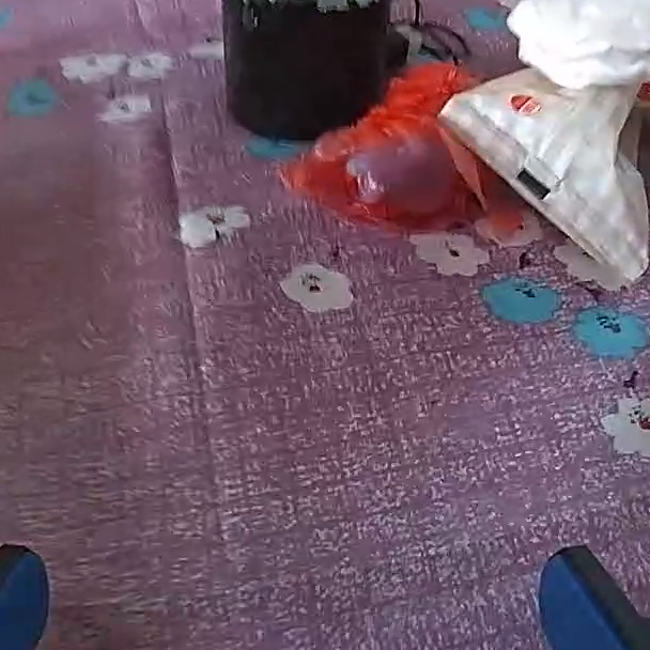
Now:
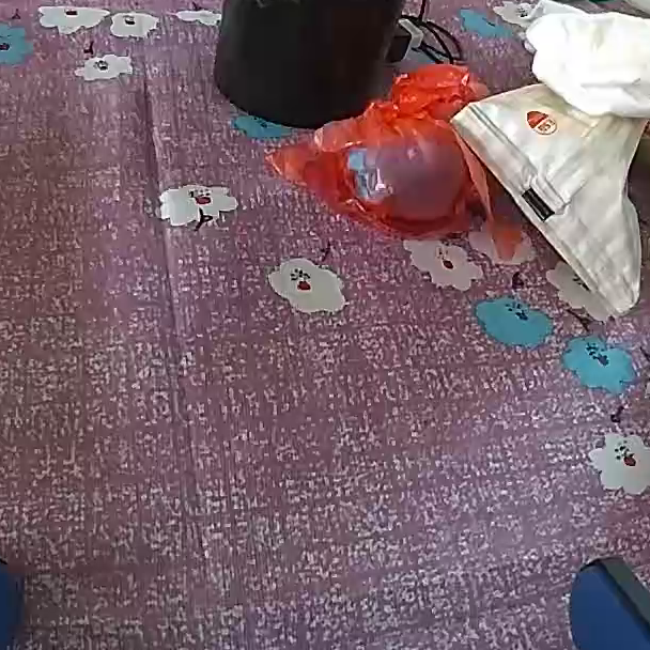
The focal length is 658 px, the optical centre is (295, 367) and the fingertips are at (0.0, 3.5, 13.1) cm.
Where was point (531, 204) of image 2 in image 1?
[526, 185]
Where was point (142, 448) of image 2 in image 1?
[166, 447]
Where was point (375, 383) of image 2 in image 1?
[382, 371]
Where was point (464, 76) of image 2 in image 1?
[451, 72]
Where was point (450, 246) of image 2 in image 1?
[456, 235]
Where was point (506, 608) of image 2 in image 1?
[514, 575]
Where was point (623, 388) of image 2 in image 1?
[637, 353]
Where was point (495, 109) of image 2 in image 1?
[479, 98]
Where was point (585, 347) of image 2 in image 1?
[595, 318]
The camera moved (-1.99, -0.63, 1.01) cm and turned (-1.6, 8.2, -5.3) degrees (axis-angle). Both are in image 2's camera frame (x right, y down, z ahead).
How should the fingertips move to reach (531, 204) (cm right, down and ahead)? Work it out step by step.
Same point in image 1: (526, 185)
Lens distortion: significant, but it mostly cancels in the depth
Corrected for the turn = (526, 185) rotated by (1.6, -8.2, 5.3) degrees = (442, 190)
Shift in x = 442 - 531 = -89 px
Pixels from centre = 442 - 295 = 147 px
Depth = (focal length * move right - pixels from centre * move ahead) / shift = (658 * (-1.99) - 147 * 1.01) / (-89) = (-1309.42 - 148.47) / (-89) = -1457.89 / (-89) = 16.4 cm
Right of the camera: about 6.3 cm
Down from the camera: about -4.4 cm
From the fingertips = (right, down, depth) - fingertips = (6.3, -4.4, 16.4) - (0.0, 3.5, 13.1) = (6.3, -7.9, 3.3) cm
If I closed now, would that point be between the fingertips? no
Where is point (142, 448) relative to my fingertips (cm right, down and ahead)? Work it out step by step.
Same point in image 1: (166, 447)
Lens distortion: small
Corrected for the turn = (166, 447) rotated by (1.6, -8.2, 5.3) degrees = (59, 414)
Shift in x = 59 - 142 = -83 px
Pixels from centre = 59 - 295 = -236 px
Depth = (focal length * move right - pixels from centre * move ahead) / shift = (658 * (-1.99) - (-236) * 1.01) / (-83) = (-1309.42 - (-238.36)) / (-83) = -1071.06 / (-83) = 12.9 cm
Right of the camera = (x - centre x) * depth / focal length = (142 - 295) * 12.9 / 658 = -3.0 cm
Down from the camera = (y - centre y) * depth / focal length = (448 - 367) * 12.9 / 658 = 1.6 cm
From the fingertips = (right, down, depth) - fingertips = (-3.0, 1.6, 12.9) - (0.0, 3.5, 13.1) = (-3.0, -1.9, -0.2) cm
If I closed now, would that point be between the fingertips? maybe
